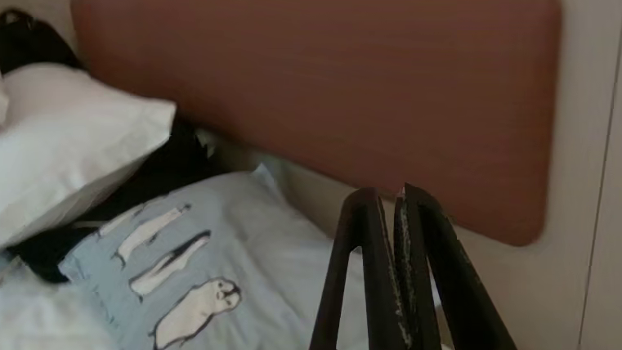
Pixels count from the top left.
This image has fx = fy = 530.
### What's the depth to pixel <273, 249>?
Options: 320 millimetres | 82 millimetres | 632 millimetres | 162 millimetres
632 millimetres

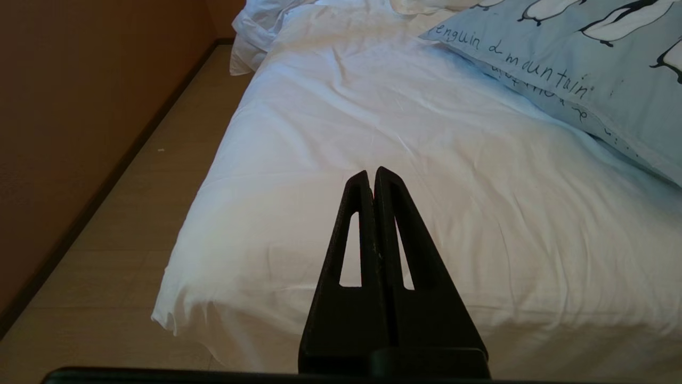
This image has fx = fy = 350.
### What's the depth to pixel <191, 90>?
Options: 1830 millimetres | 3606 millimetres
1830 millimetres

